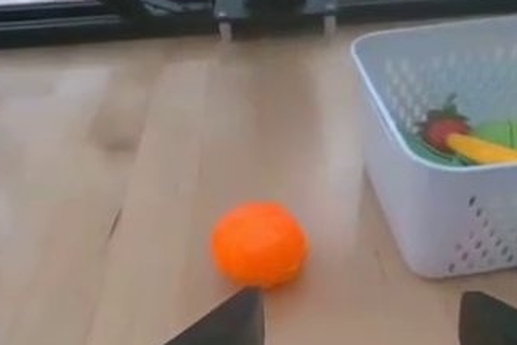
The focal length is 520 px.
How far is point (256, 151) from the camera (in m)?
0.393
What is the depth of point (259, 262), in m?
0.277
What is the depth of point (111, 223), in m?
0.340
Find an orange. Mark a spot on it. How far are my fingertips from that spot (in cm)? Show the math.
Where the fingertips would meet: at (362, 325), depth ≈ 10.9 cm
Orange: at (257, 238), depth ≈ 27.9 cm
Forward = object depth − fingertip depth = 27.9 − 10.9 = 17.0 cm
Right of the fingertips ≈ -3.9 cm
Down from the fingertips ≈ -1.8 cm
Distance = √(forward² + right² + down²) = √(17.0² + (-3.9)² + (-1.8)²) = 17.5 cm
